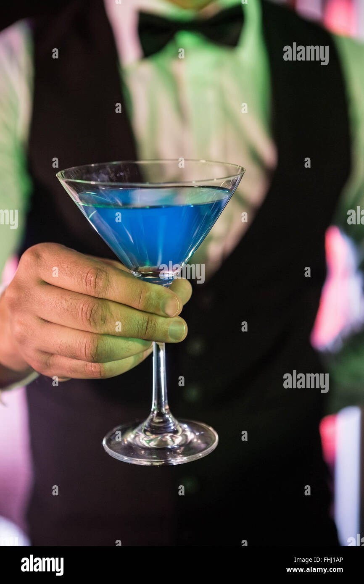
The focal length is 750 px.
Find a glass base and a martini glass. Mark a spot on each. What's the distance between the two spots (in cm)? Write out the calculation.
Glass base: at (160, 444), depth ≈ 50.3 cm
Martini glass: at (155, 254), depth ≈ 47.9 cm
Difference across the image ≈ 12.5 cm
Depth difference = 50.3 - 47.9 = 2.4 cm
Straight-line distance = √(difference across the image² + depth difference²) = √(12.5² + 2.4²) = 12.7 cm
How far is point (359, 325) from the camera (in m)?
0.618
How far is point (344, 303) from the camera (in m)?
0.616
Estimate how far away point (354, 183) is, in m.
0.609
